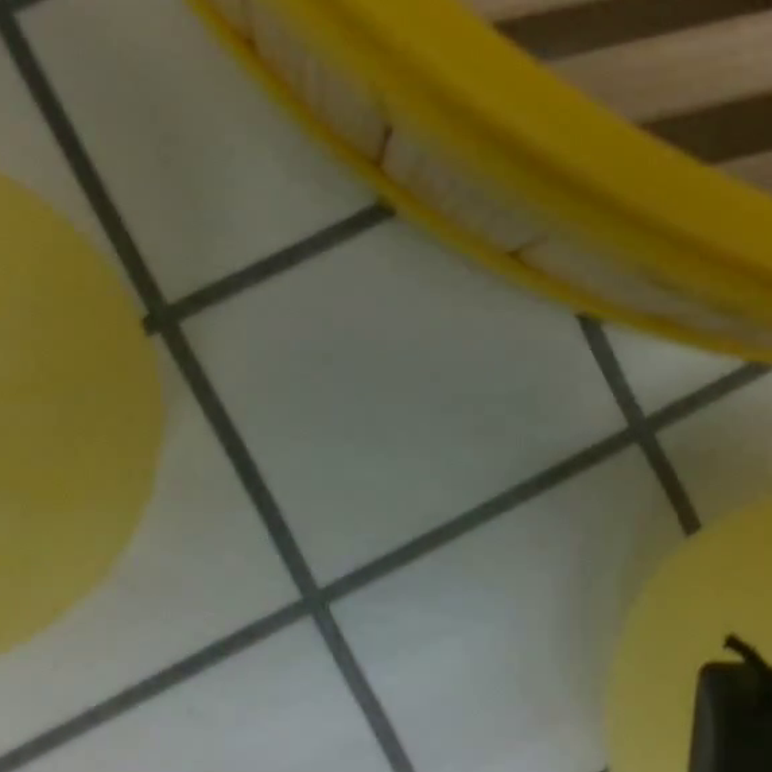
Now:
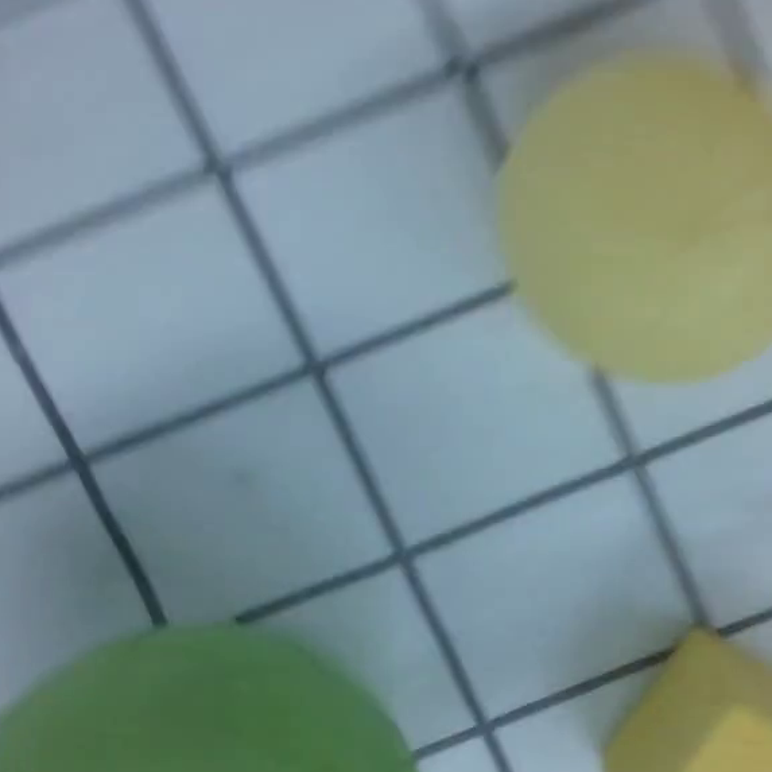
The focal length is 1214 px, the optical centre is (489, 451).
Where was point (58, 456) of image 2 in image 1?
out of view
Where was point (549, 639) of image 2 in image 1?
out of view
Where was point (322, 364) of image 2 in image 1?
out of view
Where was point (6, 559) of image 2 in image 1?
out of view
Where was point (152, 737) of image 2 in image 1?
out of view
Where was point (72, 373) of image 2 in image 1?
out of view
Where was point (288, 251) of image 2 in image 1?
out of view
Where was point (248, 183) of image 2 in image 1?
out of view
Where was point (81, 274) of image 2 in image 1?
out of view
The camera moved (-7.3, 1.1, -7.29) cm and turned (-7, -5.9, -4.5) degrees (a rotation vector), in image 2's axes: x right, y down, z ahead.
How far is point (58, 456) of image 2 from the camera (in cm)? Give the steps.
Same point in image 1: out of view, so can't triangulate
Depth by eye ≈ 23.3 cm
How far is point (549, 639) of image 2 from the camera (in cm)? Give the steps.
Same point in image 1: out of view, so can't triangulate
Depth by eye ≈ 24.2 cm
